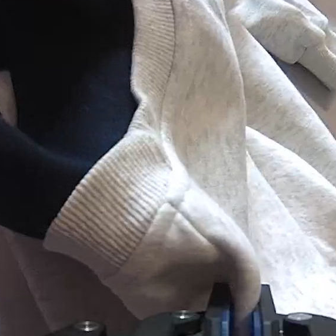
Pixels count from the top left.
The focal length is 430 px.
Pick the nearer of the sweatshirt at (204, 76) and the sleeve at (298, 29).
The nearer one is the sweatshirt.
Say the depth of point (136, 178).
I'd say 13.1 cm.
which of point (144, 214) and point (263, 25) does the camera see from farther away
I'd go with point (263, 25).
